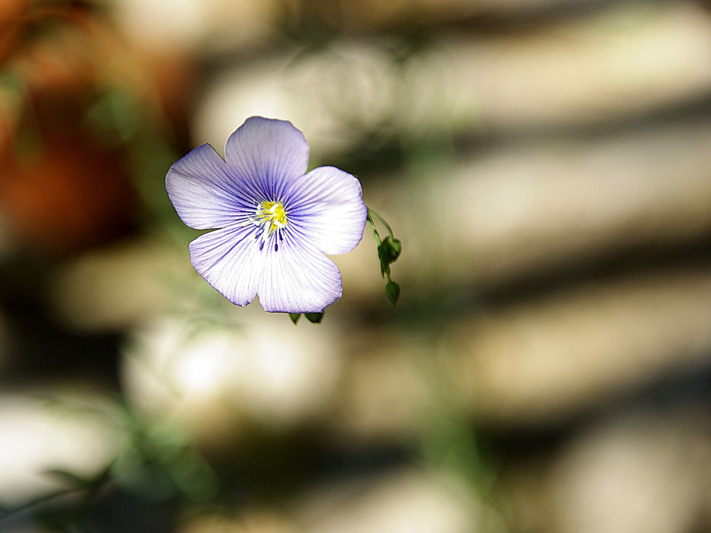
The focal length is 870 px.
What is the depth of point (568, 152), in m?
0.224
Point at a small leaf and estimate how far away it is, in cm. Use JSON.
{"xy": [68, 478], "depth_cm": 15.9}
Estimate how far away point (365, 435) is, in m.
0.225
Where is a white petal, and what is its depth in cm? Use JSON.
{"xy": [328, 209], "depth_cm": 11.9}
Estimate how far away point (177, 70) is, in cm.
21.5
